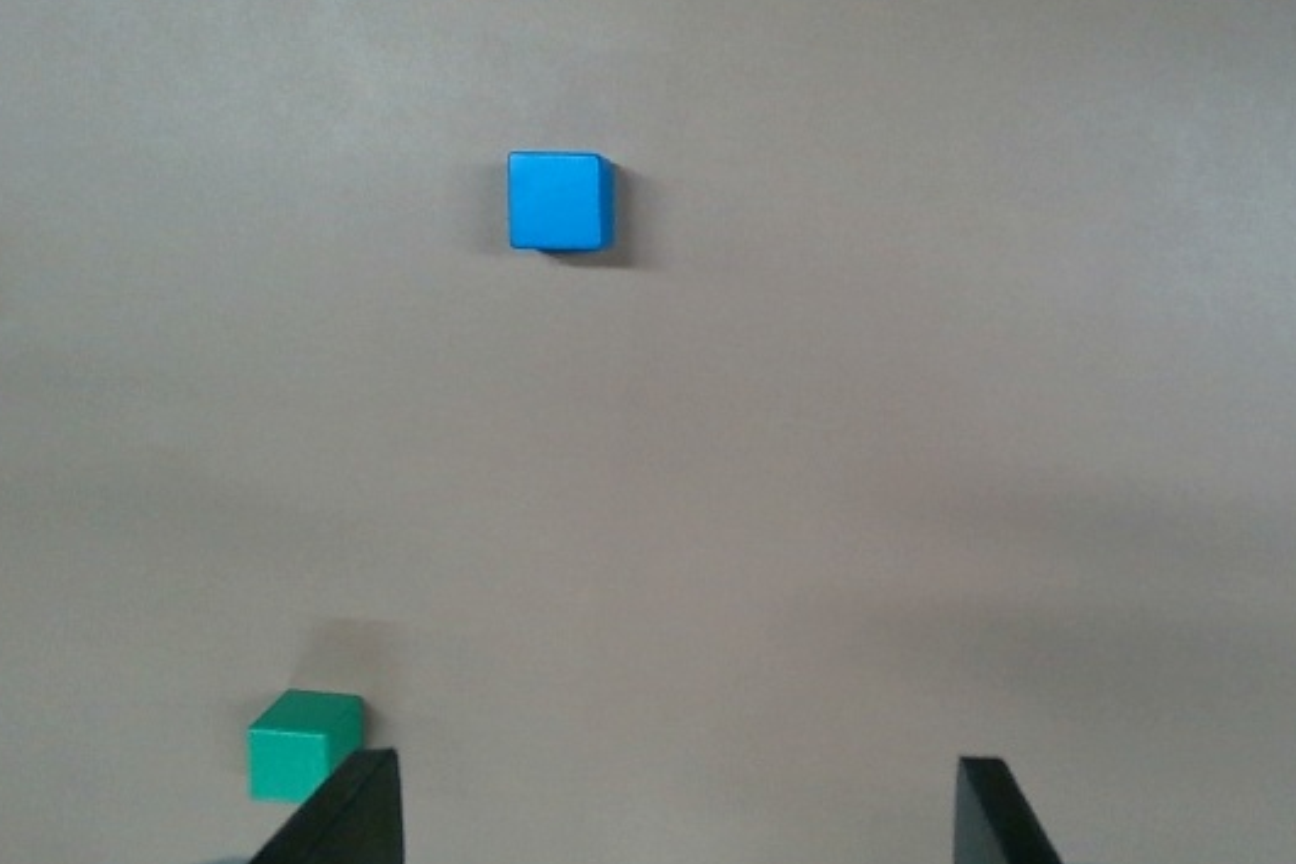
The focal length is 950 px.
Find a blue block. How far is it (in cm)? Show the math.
Position in the image: (557, 201)
Edges: (508, 202), (613, 202)
Span in pixels = 613 - 508 = 105 px
Actual span ≈ 5.5 cm
Distance = focal length · actual span / span in pixels = 950 · 5.5 / 105 = 49.8 cm
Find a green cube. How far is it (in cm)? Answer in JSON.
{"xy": [306, 743], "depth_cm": 56.5}
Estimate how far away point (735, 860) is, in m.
0.625
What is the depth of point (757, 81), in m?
0.525
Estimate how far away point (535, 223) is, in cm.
49.8
